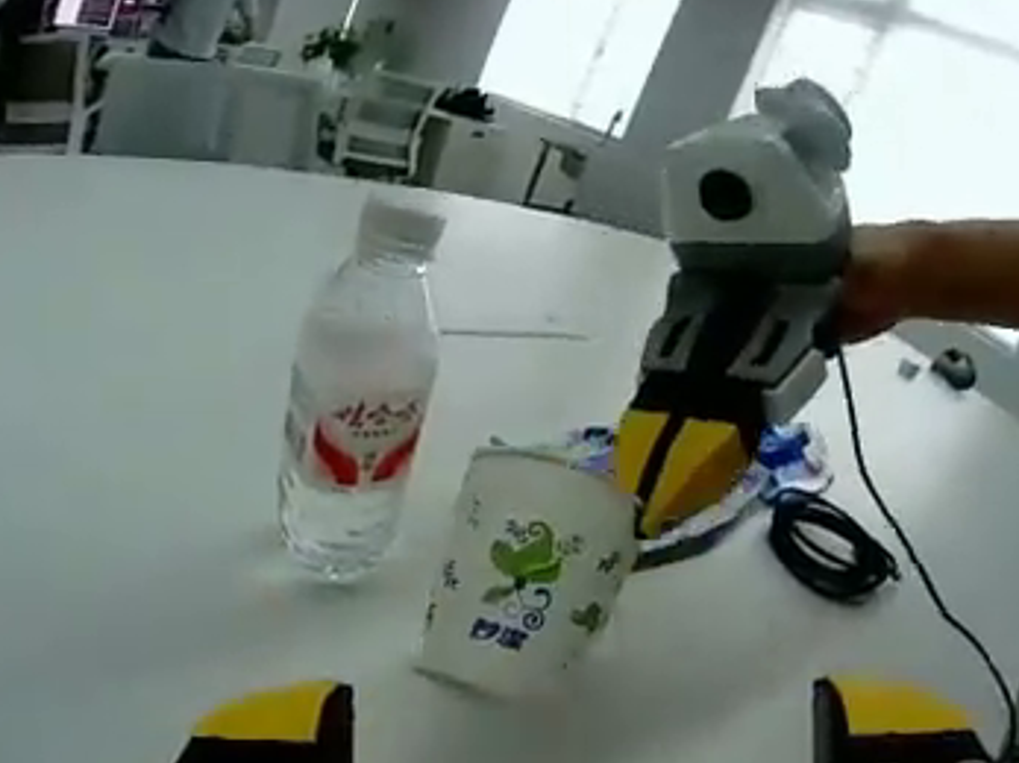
**Question:** If the picture were mirrored top-to-bottom, would the white paper cup then sit nearer the top edge than the blue-and-white packet at 788,456?
**Answer:** Yes.

**Question:** If the photo were read like a map with north at the top, which of the blue-and-white packet at 788,456 or the white paper cup would be further south?
**Answer:** The white paper cup.

**Question:** If the arm carries something sideways from the blue-and-white packet at 788,456 to the white paper cup, which direction does it move across the picture, left or right?
**Answer:** Left.

**Question:** Counting items across the picture from one side, which side, left or right, should you count from for the white paper cup to be counted after the blue-and-white packet at 788,456?
**Answer:** Right.

**Question:** If a function returns true when its first argument is nearer the camera, does `check(the blue-and-white packet at 788,456, the white paper cup)` return true?
**Answer:** No.

